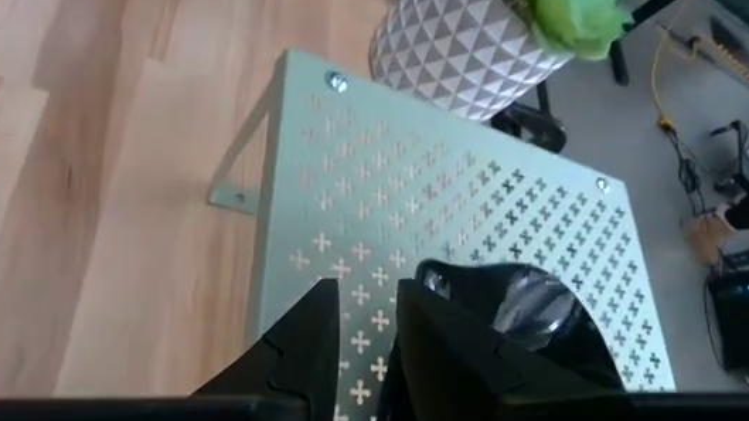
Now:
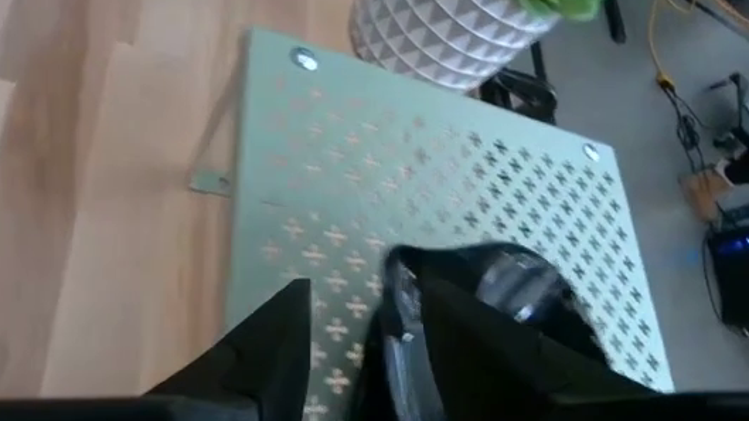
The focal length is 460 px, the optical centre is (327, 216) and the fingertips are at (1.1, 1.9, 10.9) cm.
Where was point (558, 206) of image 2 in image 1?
[572, 236]
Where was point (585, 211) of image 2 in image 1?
[598, 243]
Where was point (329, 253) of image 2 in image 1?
[355, 267]
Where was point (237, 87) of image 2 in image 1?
[271, 105]
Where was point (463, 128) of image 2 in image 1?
[484, 156]
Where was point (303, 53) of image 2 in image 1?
[337, 76]
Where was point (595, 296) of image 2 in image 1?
[607, 326]
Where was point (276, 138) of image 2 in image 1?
[309, 156]
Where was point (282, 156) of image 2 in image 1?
[314, 173]
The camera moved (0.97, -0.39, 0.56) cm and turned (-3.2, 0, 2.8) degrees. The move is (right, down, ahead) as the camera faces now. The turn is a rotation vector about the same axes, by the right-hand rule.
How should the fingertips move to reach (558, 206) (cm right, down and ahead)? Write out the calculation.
Same point in image 1: (572, 236)
Lens distortion: small
Corrected for the turn = (572, 236) rotated by (3.2, 0, -2.8) degrees = (572, 198)
Shift in x = 572 - 558 = 14 px
Pixels from centre = 572 - 327 = 245 px
Depth = (focal length * move right - pixels from centre * move ahead) / shift = (460 * 0.97 - 245 * 0.56) / 14 = (446.2 - 137.2) / 14 = 309 / 14 = 22.1 cm
Right of the camera = (x - centre x) * depth / focal length = (558 - 327) * 22.1 / 460 = 11.1 cm
Down from the camera = (y - centre y) * depth / focal length = (206 - 216) * 22.1 / 460 = -0.5 cm
Offset = (right, down, depth) - fingertips = (11.1, -0.5, 22.1) - (1.1, 1.9, 10.9) = (10.0, -2.4, 11.2) cm
If I closed now, would that point be between the fingertips? no
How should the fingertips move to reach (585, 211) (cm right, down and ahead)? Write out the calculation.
Same point in image 1: (598, 243)
Lens distortion: small
Corrected for the turn = (598, 243) rotated by (3.2, 0, -2.8) degrees = (598, 204)
Shift in x = 598 - 585 = 13 px
Pixels from centre = 598 - 327 = 271 px
Depth = (focal length * move right - pixels from centre * move ahead) / shift = (460 * 0.97 - 271 * 0.56) / 13 = (446.2 - 151.76) / 13 = 294.44 / 13 = 22.6 cm
Right of the camera = (x - centre x) * depth / focal length = (585 - 327) * 22.6 / 460 = 12.7 cm
Down from the camera = (y - centre y) * depth / focal length = (211 - 216) * 22.6 / 460 = -0.2 cm
Offset = (right, down, depth) - fingertips = (12.7, -0.2, 22.6) - (1.1, 1.9, 10.9) = (11.6, -2.1, 11.7) cm
If I closed now, would that point be between the fingertips? no
